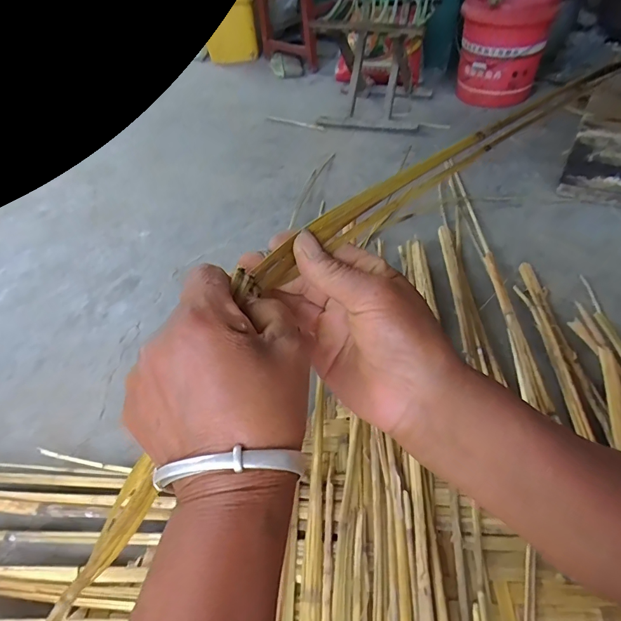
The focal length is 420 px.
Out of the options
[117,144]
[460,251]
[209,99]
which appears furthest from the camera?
[209,99]

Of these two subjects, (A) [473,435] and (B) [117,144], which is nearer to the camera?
(A) [473,435]

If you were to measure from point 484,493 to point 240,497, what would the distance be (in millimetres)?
142

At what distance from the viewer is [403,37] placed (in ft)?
3.614

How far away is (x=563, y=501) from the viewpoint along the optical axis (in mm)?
222

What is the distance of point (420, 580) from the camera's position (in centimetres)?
42.3

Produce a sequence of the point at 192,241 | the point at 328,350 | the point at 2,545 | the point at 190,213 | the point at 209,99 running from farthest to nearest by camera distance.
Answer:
the point at 209,99
the point at 190,213
the point at 192,241
the point at 2,545
the point at 328,350

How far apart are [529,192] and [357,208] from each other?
897 millimetres

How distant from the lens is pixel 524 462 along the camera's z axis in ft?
0.720

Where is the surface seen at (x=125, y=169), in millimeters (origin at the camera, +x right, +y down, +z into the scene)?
(-580, -442, 1358)

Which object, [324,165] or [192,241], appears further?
[324,165]

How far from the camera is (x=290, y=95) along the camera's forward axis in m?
1.582

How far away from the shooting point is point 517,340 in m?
0.630

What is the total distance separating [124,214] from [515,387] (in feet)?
3.285

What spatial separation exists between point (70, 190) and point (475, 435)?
135.9 centimetres

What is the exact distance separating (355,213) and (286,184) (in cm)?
91.5

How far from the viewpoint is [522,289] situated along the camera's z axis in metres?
0.788

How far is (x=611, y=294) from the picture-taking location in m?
0.748

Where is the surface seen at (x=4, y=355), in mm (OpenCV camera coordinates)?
(-548, 81, 771)

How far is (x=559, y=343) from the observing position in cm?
66.2

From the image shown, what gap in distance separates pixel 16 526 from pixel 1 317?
1.487ft

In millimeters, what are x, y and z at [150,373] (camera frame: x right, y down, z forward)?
(-68, 27, 182)

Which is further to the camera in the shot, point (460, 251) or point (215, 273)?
point (460, 251)
